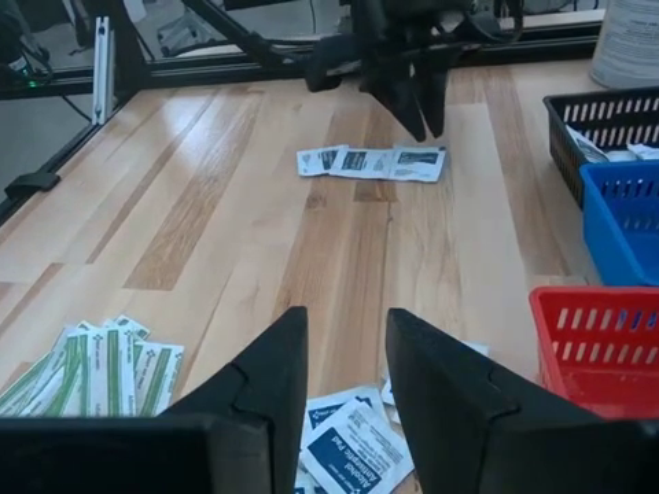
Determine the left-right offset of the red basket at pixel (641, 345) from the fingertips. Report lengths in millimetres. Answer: I'd say 167 millimetres to the right.
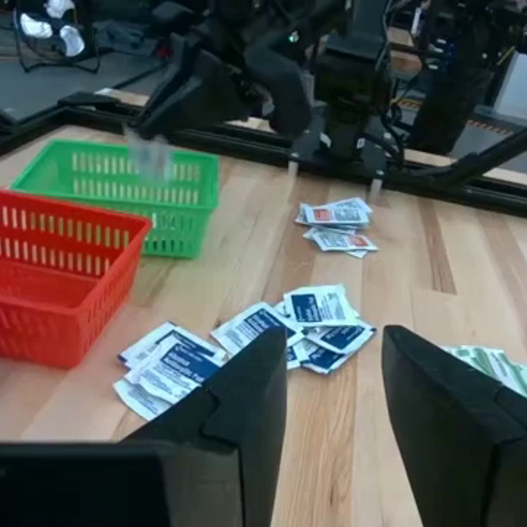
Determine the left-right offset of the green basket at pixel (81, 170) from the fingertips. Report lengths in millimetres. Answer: I'd say 213 millimetres to the left.
